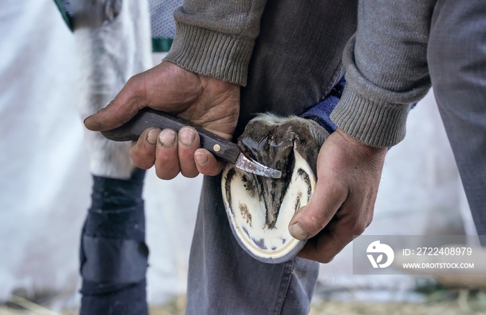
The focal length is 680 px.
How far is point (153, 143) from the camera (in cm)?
65.4
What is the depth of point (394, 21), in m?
0.54
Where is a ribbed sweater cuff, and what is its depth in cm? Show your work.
Location: (211, 53)
Endpoints: (173, 42), (248, 63)
Apparent span = sqrt((248 - 173)^2 + (63 - 42)^2) = 78 px
Actual span: about 7.5 cm
Distance = focal length * actual span / apparent span = 680 * 7.5 / 78 = 65.4 cm
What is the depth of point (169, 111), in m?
0.69
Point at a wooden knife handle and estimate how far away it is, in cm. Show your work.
Location: (175, 124)
Endpoints: (101, 131), (239, 148)
Apparent span = sqrt((239 - 101)^2 + (148 - 131)^2) = 139 px
Actual span: about 13.4 cm
Distance = focal length * actual span / apparent span = 680 * 13.4 / 139 = 65.6 cm
